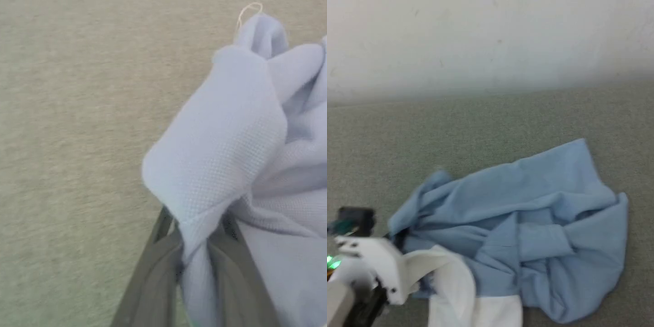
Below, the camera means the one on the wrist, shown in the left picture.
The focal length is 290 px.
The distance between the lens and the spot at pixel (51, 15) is 22.0cm.
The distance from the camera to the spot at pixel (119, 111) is 17.4cm.
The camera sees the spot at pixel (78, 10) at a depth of 22.3cm.
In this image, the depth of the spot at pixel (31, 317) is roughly 12.8cm.
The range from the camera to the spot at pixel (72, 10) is 22.3cm.
